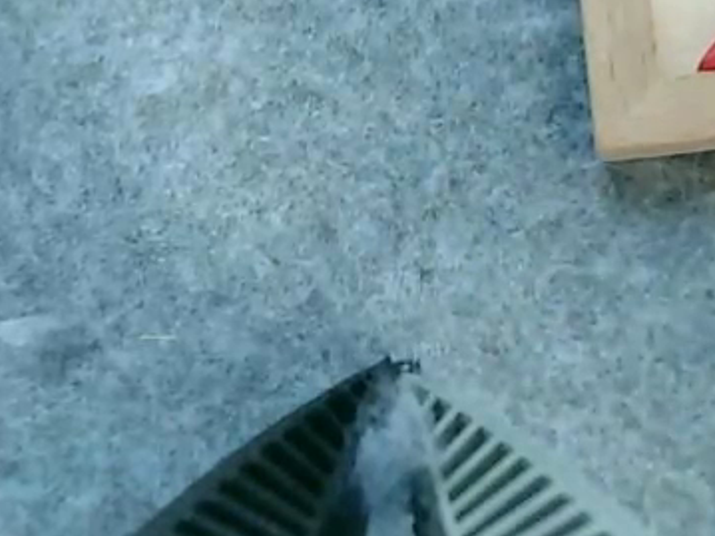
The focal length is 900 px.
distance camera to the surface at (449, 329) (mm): 137
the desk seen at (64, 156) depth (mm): 156
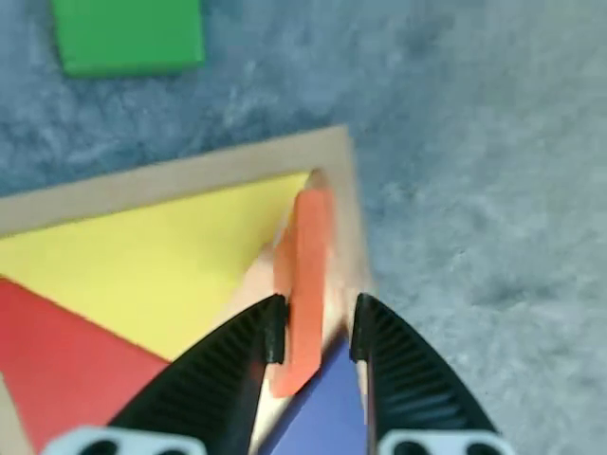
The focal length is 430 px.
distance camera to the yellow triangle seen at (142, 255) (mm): 121
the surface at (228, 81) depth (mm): 123
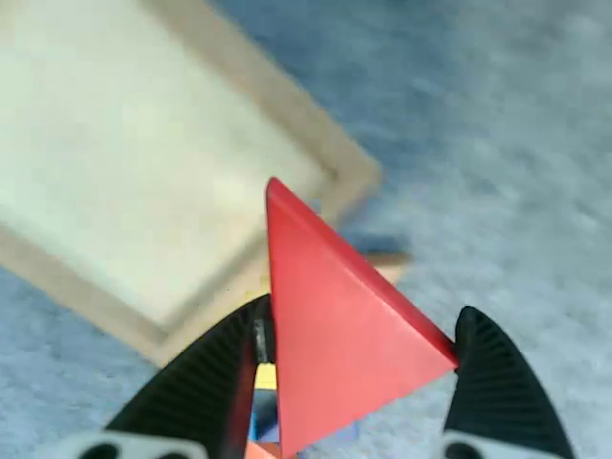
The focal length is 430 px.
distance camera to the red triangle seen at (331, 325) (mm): 106
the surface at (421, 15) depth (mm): 121
